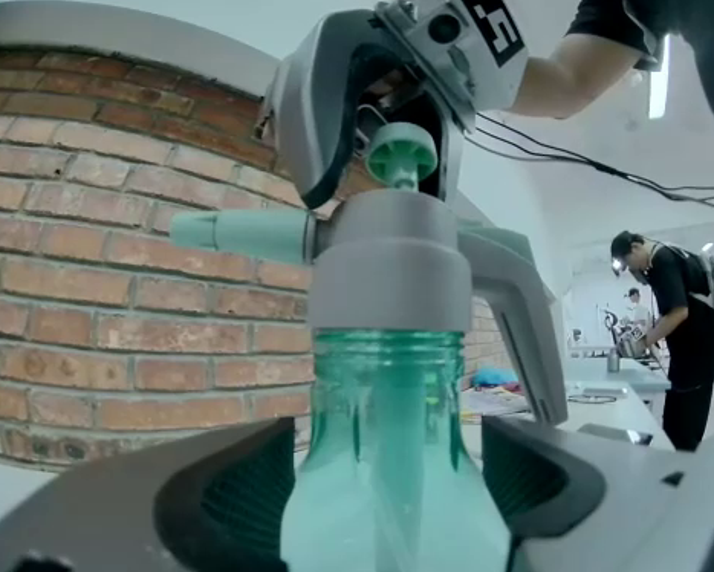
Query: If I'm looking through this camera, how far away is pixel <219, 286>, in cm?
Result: 35.3cm.
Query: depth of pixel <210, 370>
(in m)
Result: 0.319m.
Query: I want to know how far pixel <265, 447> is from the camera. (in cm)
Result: 5.9cm.
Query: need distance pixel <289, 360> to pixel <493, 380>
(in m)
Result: 0.750m.
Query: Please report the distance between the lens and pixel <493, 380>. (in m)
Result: 0.734m.
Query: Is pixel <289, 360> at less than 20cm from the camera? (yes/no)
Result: No.
